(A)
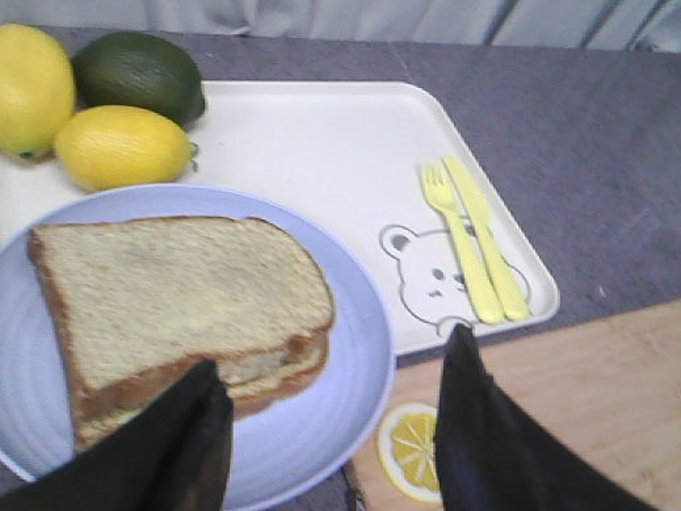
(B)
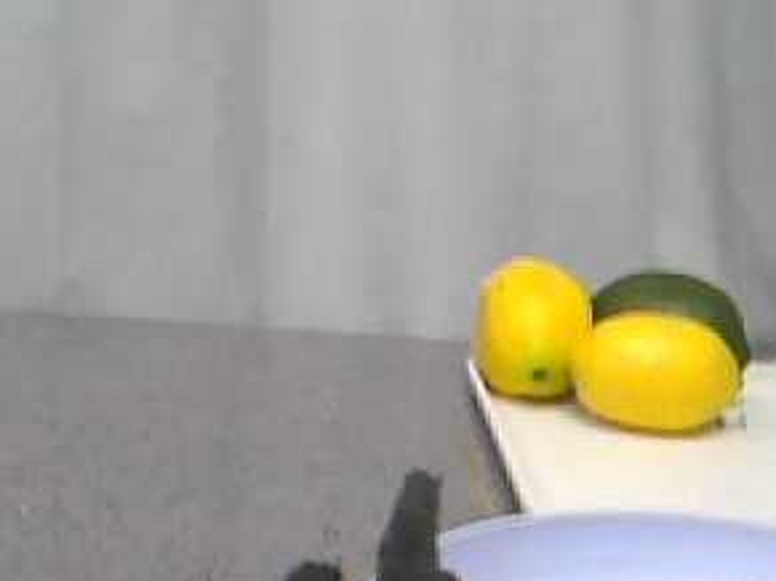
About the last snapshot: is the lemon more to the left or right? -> right
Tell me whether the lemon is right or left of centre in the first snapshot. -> left
